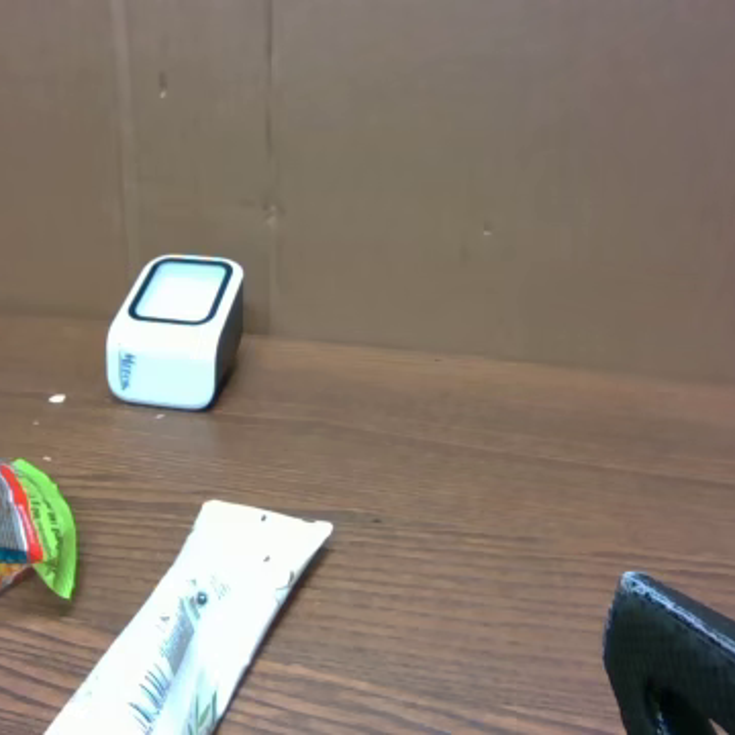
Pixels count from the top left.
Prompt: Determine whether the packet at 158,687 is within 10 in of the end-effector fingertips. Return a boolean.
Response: true

